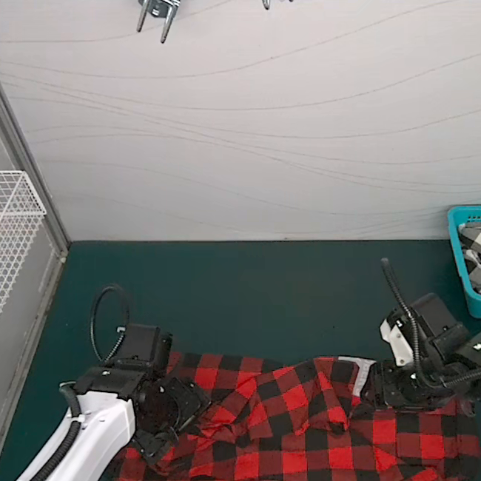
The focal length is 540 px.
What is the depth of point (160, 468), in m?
0.88
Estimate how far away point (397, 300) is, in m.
0.67
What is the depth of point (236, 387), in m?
0.97
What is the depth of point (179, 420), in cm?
76.6
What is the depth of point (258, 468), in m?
0.88
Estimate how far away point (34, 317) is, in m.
1.17
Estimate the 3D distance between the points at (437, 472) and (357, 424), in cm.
15.4
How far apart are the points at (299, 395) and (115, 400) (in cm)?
42.7
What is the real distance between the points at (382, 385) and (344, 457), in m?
0.21
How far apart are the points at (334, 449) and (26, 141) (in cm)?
83.8
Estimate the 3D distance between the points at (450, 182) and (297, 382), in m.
0.56
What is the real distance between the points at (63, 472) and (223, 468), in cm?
42.9
